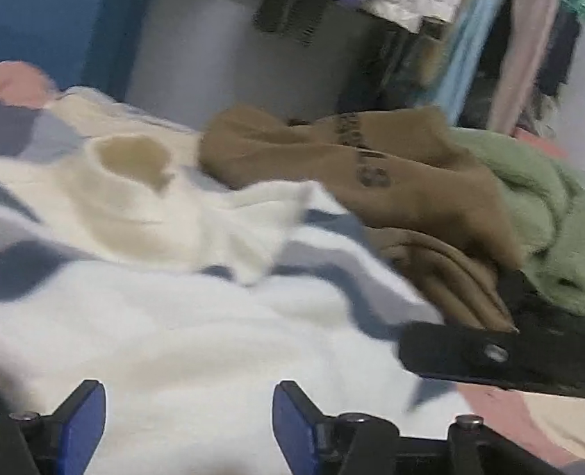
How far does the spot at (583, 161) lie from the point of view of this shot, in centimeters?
The depth is 222.7 cm.
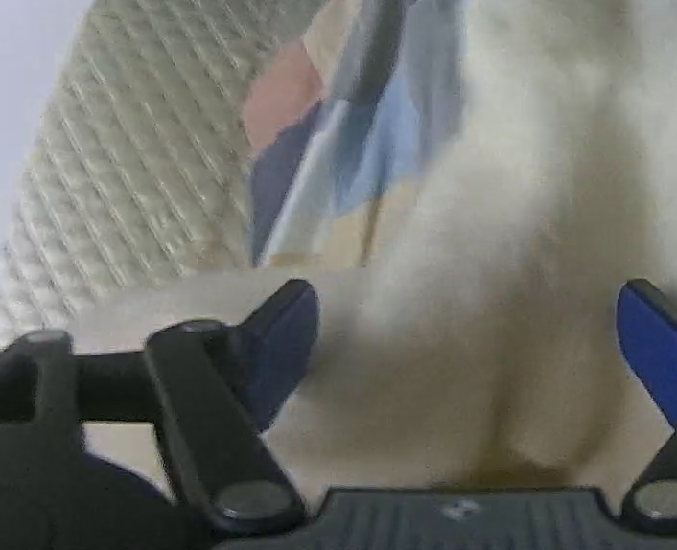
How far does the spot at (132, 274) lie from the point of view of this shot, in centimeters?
The depth is 117.6 cm.
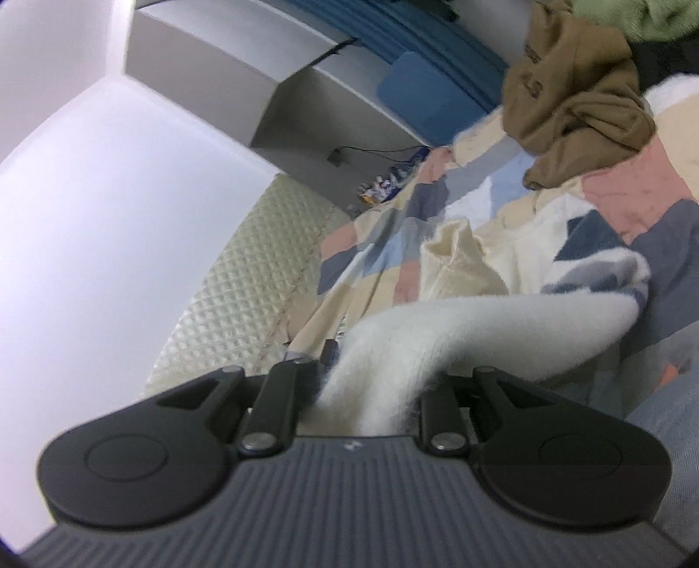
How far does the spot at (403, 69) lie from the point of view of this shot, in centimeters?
The depth is 148.4 cm.
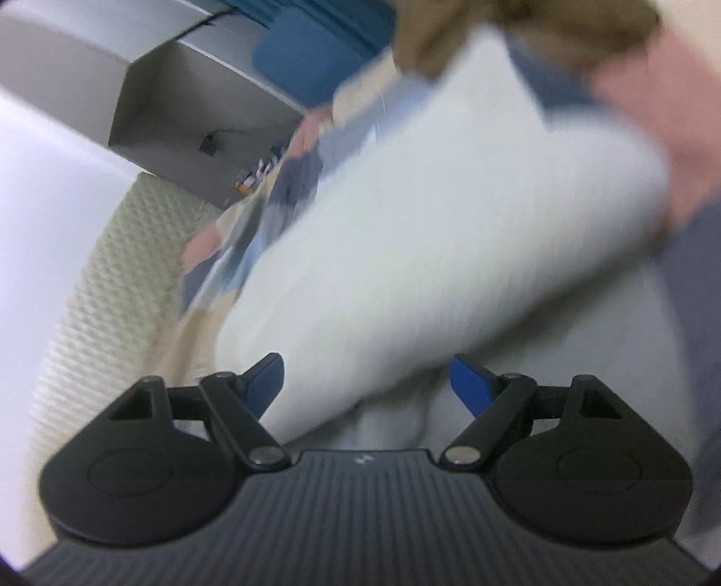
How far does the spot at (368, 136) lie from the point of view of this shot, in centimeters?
The depth is 55.2 cm.
